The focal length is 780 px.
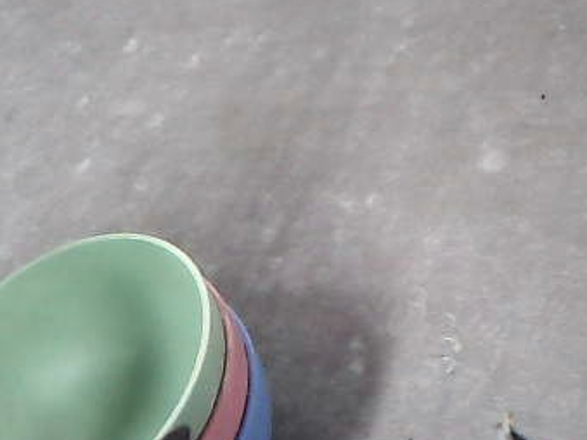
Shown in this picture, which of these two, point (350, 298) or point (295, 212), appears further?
point (295, 212)

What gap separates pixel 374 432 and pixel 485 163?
7.15 inches

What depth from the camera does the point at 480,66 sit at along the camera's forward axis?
1.724ft

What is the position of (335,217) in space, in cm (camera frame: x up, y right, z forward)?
(0.2, 2.6, 48.8)

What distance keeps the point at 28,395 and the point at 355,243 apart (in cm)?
20.0

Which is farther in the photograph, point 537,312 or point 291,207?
point 291,207

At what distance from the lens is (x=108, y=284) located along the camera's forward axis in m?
0.404

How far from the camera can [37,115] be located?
0.687 metres

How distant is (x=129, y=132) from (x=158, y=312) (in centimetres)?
25.0

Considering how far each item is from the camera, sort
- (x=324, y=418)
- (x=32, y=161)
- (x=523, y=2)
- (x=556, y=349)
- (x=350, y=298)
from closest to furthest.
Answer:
(x=556, y=349)
(x=324, y=418)
(x=350, y=298)
(x=523, y=2)
(x=32, y=161)

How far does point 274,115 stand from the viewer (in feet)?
1.881

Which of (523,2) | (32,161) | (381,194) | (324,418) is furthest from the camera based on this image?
(32,161)

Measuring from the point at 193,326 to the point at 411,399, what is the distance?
0.117 m

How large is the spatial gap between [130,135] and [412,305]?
0.296m

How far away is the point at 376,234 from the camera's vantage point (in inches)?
18.37

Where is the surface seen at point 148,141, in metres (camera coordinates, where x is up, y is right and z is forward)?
(0.059, -0.109, 0.609)

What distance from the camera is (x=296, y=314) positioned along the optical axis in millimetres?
450

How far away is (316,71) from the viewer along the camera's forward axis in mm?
587

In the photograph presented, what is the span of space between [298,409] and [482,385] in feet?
0.323

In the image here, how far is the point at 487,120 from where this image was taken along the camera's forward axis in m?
0.492

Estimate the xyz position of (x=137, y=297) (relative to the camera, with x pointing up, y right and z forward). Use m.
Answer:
(-0.040, -0.080, 0.406)

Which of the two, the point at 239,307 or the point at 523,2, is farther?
the point at 523,2

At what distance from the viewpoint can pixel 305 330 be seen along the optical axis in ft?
1.449
